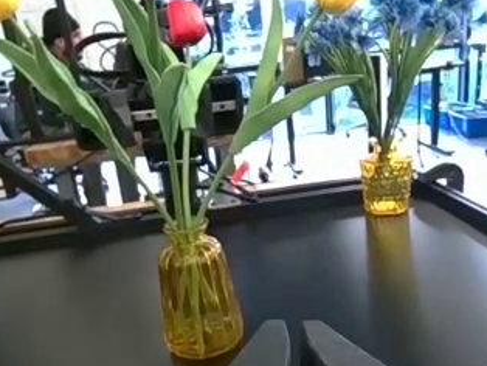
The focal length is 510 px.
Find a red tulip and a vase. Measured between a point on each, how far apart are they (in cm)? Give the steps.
Red tulip: at (186, 24), depth ≈ 44.1 cm
Vase: at (200, 306), depth ≈ 39.5 cm
Gap across the image ≈ 24.5 cm
Depth gap = 44.1 - 39.5 = 4.6 cm
Distance = √(gap across the image² + depth gap²) = √(24.5² + 4.6²) = 24.9 cm
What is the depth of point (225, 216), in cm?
75.1
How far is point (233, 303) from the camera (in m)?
0.41
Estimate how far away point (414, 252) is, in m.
0.57
